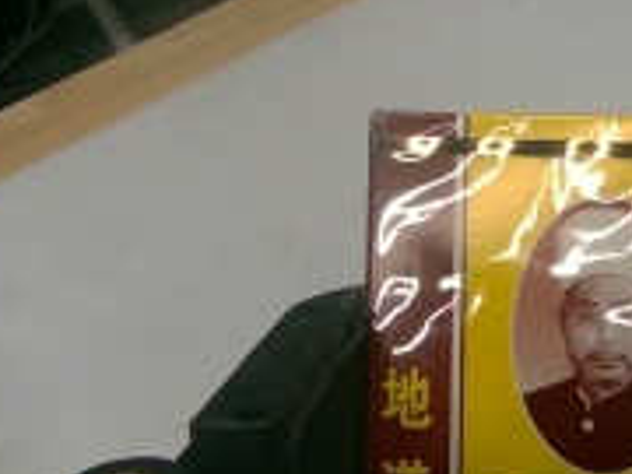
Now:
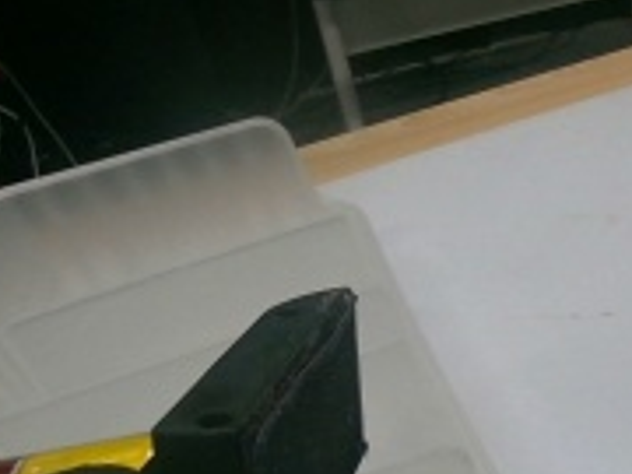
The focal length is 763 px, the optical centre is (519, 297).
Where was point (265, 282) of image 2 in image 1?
out of view
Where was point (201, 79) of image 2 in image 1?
out of view
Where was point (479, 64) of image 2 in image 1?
out of view
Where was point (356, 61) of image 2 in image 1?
out of view
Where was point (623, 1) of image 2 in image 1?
out of view
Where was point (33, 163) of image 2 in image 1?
out of view
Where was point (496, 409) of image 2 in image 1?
out of view
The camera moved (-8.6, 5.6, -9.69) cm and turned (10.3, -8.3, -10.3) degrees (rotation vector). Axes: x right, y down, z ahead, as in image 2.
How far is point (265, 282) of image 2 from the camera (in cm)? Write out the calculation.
Match in image 1: out of view, so can't triangulate
Depth ≈ 28.7 cm
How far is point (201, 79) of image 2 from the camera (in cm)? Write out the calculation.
Match in image 1: out of view, so can't triangulate
Depth ≈ 142.1 cm
